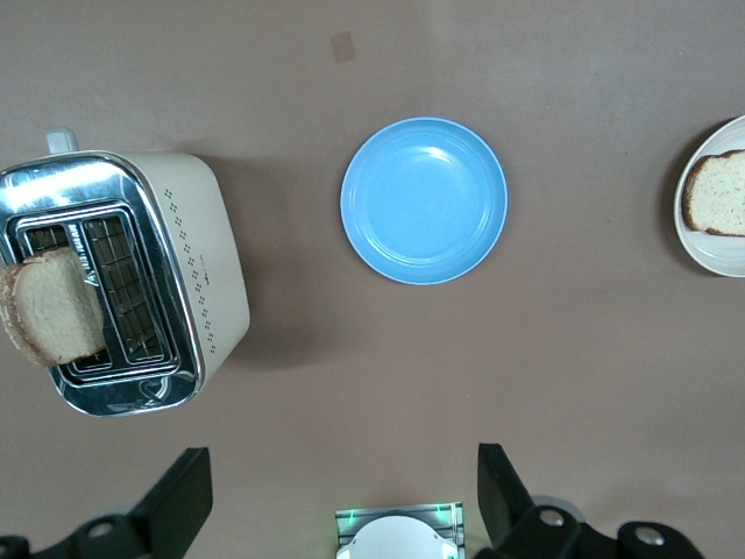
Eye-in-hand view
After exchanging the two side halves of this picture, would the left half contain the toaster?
No

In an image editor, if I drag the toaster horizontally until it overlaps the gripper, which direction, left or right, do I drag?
Right

